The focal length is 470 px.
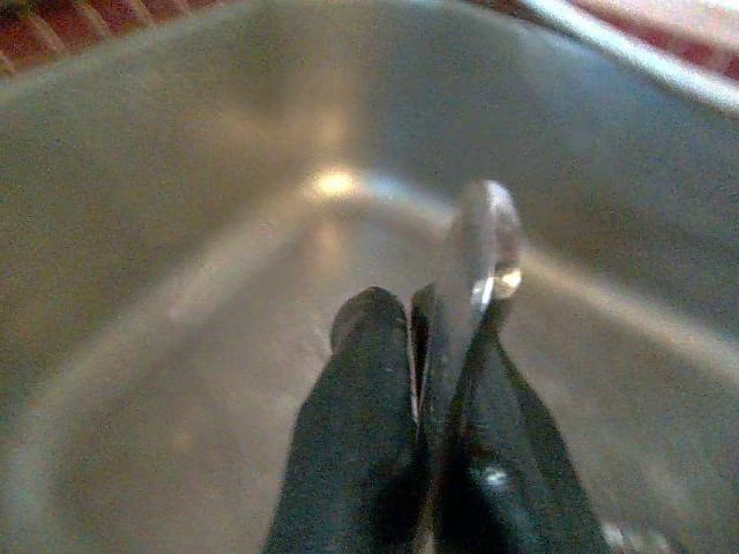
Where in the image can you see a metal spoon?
(479, 249)

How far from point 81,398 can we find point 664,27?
1.096ft

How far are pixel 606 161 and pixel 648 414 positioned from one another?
0.141m

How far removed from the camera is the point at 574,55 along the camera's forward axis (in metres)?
0.215

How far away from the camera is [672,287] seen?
0.840ft

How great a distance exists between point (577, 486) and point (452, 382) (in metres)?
0.020

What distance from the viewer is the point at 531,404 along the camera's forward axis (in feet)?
0.208

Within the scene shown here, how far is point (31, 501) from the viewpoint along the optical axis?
0.666ft

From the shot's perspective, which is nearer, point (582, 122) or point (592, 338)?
point (582, 122)

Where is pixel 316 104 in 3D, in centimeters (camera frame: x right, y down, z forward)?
(-3.0, -10.0, 27.6)

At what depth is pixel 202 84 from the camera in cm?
22.3

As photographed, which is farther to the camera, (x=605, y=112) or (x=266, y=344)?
(x=266, y=344)

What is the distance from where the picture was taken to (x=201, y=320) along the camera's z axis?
9.94 inches

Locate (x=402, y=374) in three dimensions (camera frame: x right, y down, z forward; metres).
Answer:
(0.005, 0.015, 0.066)

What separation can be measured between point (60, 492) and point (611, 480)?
26.2 cm

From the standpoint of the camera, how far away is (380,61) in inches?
10.27

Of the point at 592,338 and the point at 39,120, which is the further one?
the point at 592,338

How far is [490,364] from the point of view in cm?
6.6
